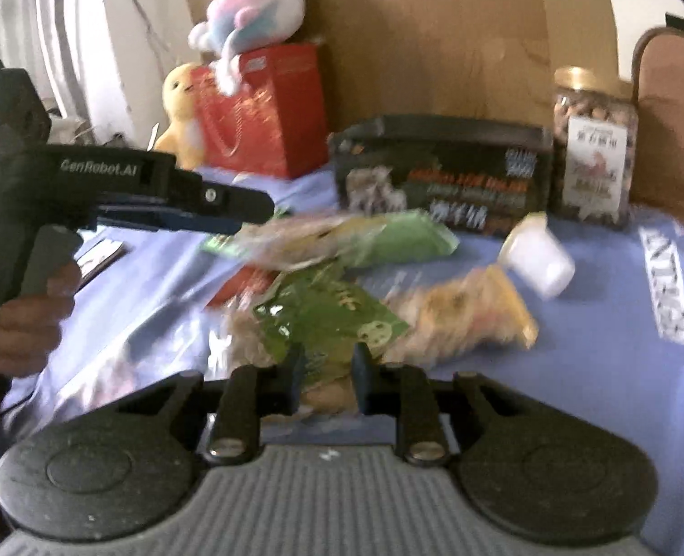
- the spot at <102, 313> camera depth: 25.6cm
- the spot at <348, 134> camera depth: 28.6cm
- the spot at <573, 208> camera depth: 27.6cm
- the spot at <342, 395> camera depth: 14.1cm
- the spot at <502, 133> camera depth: 31.0cm
